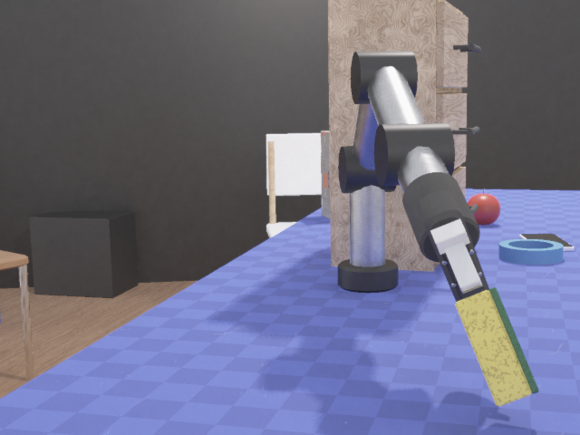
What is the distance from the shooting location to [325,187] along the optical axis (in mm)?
1860

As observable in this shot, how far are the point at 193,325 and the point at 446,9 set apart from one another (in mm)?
630

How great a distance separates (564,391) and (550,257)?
1.949ft

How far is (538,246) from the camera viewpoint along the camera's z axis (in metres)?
1.41

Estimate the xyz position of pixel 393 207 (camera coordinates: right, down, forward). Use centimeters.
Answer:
(16.6, -1.7, 130.0)

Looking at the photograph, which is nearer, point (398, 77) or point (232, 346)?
point (232, 346)

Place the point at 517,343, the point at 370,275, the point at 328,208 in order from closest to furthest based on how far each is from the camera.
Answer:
the point at 517,343 → the point at 370,275 → the point at 328,208

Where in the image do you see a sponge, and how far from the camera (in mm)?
(497, 347), 663 mm

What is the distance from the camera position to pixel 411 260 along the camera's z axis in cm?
130.4

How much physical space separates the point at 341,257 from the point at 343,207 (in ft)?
0.27

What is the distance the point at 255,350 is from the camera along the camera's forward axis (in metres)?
0.92

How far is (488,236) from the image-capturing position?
1590mm

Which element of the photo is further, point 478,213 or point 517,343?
point 478,213

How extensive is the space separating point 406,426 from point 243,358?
24.6 centimetres

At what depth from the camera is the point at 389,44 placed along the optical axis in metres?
1.26

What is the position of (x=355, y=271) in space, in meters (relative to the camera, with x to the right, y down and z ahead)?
(0.094, 0.077, 1.164)

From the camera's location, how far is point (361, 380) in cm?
81.6

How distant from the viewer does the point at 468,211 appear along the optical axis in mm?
789
